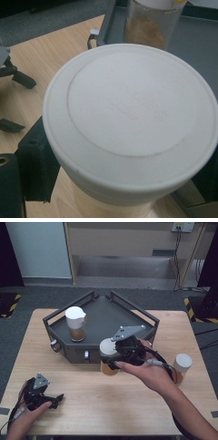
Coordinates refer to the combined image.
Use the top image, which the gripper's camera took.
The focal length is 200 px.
The distance between the lens and the point at <41, 9> is 5.2 feet.
The point at <111, 29> appears at a camera distance of 0.9 feet.
Between the point at <55, 17> and the point at <41, 9>, the distance is 0.6 feet.
The distance separating the point at <151, 10> and the point at <32, 47> is roughly 1.1 feet.
The point at <32, 47> has a depth from the camera of 1.4 feet.
